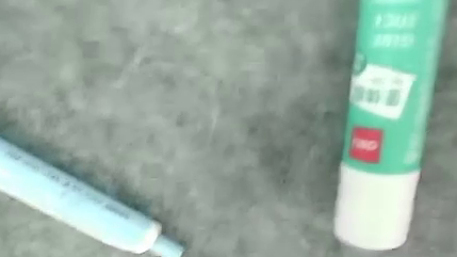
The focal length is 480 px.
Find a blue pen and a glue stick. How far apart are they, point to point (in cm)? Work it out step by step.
Blue pen: at (16, 173), depth: about 14.2 cm
Glue stick: at (391, 94), depth: about 12.2 cm
Offset across the image: about 10.5 cm
Depth offset = 14.2 - 12.2 = 2.0 cm
Distance = sqrt(offset across the image^2 + depth offset^2) = sqrt(10.5^2 + 2.0^2) = 10.7 cm
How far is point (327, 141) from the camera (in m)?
0.141
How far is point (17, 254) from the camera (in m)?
0.154
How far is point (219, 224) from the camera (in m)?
0.151
